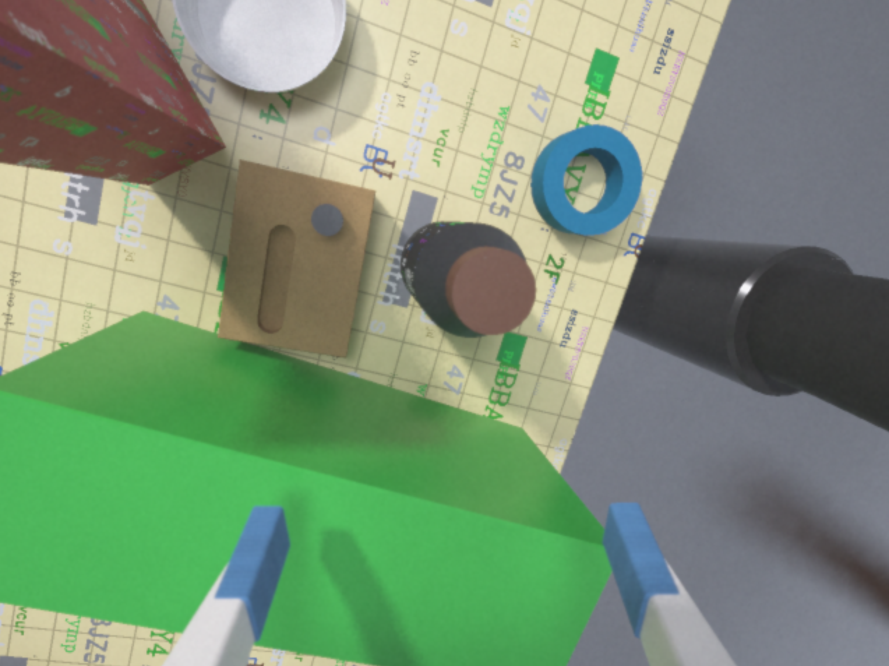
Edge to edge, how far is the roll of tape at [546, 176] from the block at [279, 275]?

8.3 centimetres

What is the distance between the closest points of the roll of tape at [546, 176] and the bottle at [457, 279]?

3.5 centimetres

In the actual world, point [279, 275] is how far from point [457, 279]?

10.9 centimetres

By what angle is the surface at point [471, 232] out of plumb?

26°

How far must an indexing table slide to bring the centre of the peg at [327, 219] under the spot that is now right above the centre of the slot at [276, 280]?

3.7 centimetres

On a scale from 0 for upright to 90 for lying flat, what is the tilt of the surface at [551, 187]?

89°

